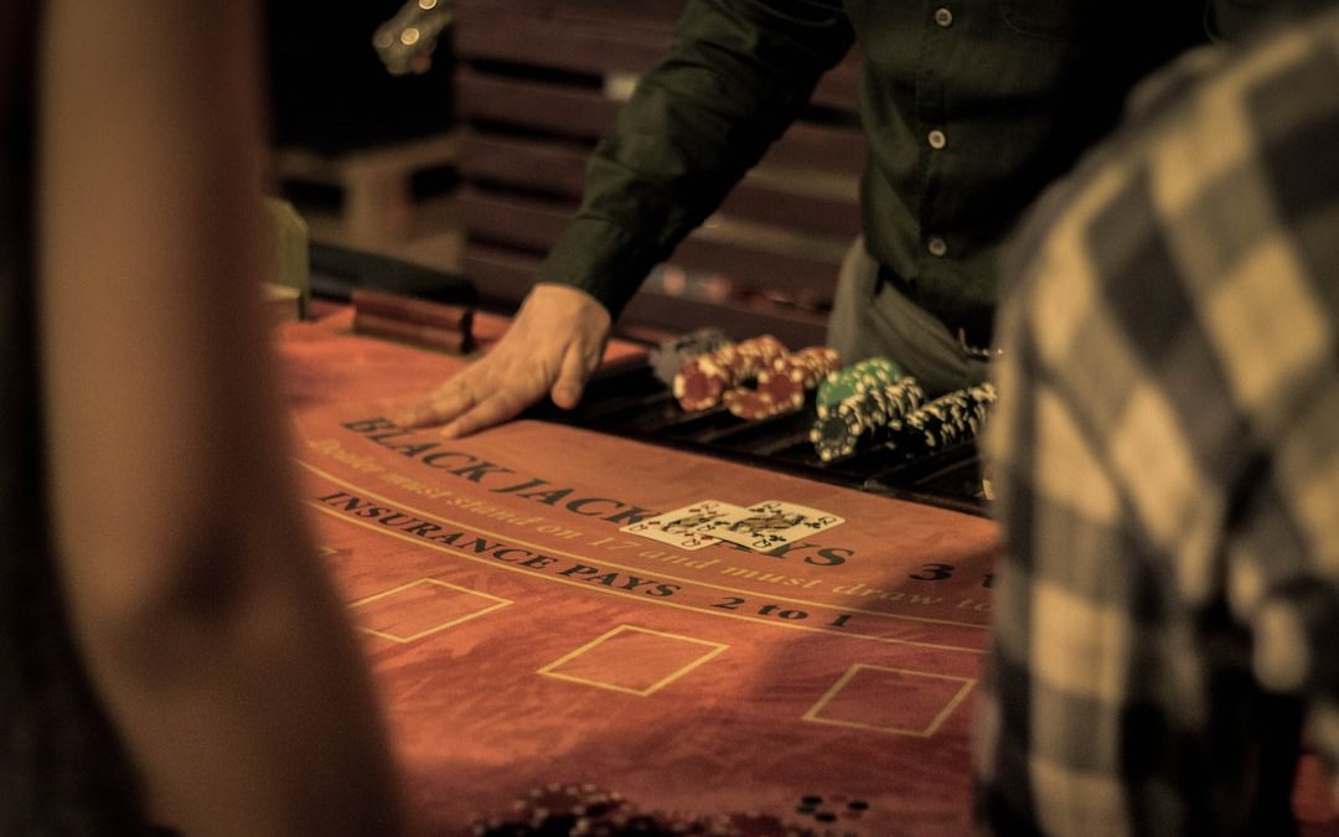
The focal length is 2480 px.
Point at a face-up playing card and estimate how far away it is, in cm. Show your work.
Location: (771, 523)
Endpoints: (703, 531), (846, 518)
Span in the image = √((846 − 703)² + (531 − 518)²) = 144 px
Physical span ≈ 9.5 cm
Depth = focal length × physical span / span in the image = 2480 × 9.5 / 144 = 163.6 cm
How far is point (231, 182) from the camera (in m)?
0.96
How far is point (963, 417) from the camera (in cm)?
180.7
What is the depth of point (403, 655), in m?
1.45
